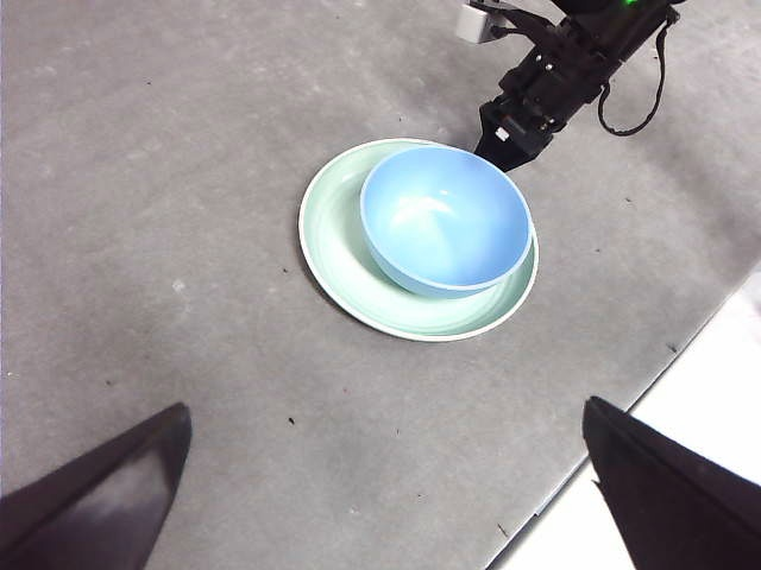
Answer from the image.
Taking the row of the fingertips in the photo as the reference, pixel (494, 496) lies below it.
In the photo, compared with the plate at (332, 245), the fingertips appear lower.
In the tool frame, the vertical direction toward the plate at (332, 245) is down.
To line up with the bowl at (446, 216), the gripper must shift right.
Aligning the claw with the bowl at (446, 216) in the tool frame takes 4.9 cm right and 3.8 cm down.
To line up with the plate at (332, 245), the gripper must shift left.
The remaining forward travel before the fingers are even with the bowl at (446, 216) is 36.1 cm.
